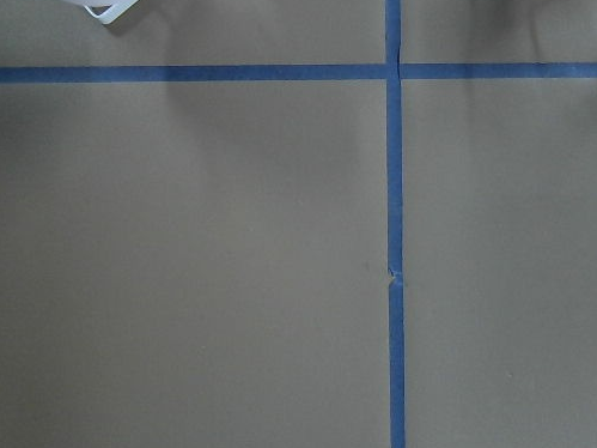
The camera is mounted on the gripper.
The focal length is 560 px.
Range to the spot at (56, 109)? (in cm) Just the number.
36.0
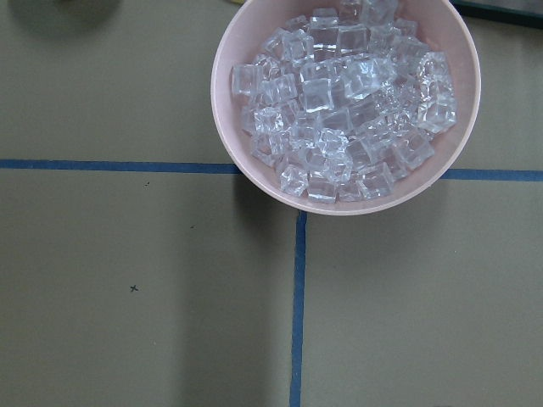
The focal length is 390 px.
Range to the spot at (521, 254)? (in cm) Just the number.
37.1
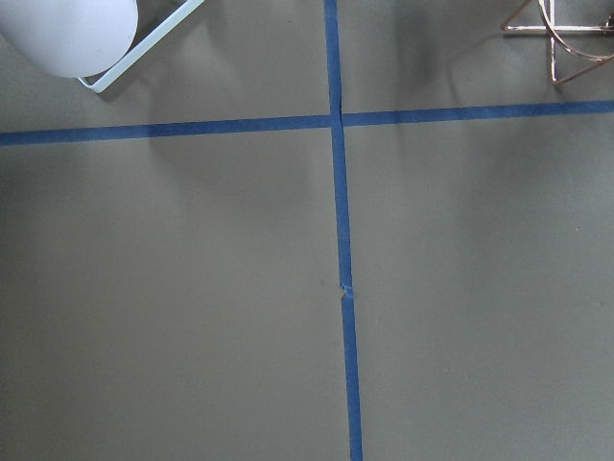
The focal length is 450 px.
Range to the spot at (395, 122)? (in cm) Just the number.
35.2
